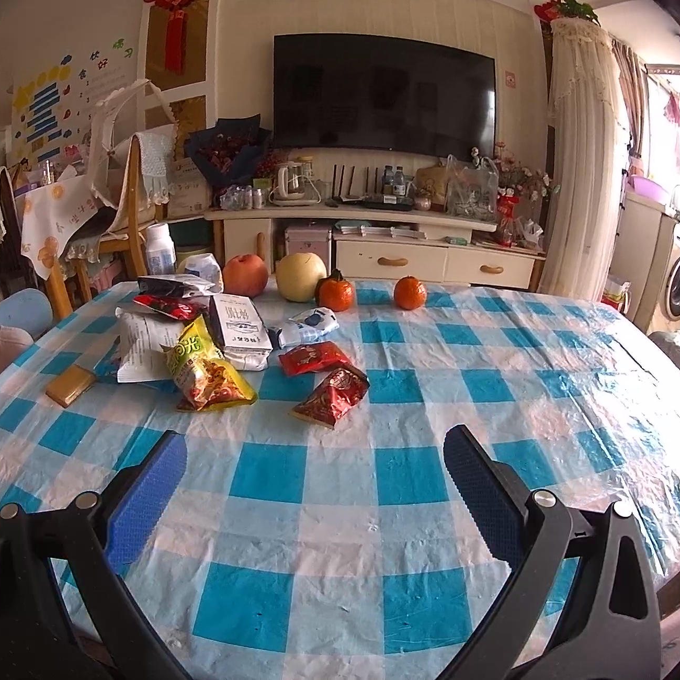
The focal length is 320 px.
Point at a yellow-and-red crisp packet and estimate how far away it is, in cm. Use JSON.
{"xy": [207, 374], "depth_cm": 28.7}
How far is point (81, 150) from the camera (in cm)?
102.3
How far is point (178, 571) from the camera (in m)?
0.16
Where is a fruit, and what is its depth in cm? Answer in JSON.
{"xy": [300, 276], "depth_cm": 47.2}
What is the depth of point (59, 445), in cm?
23.2
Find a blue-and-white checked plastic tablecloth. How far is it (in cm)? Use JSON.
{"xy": [402, 471], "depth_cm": 23.5}
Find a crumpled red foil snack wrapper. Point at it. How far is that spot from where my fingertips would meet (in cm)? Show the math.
Where the fingertips would meet: at (316, 429), depth ≈ 12.9 cm
Crumpled red foil snack wrapper: at (330, 395), depth ≈ 27.7 cm
Forward = object depth − fingertip depth = 27.7 − 12.9 = 14.8 cm
Right of the fingertips ≈ 1.3 cm
Down from the fingertips ≈ 1.1 cm
Straight-line distance = √(forward² + right² + down²) = √(14.8² + 1.3² + 1.1²) = 14.9 cm
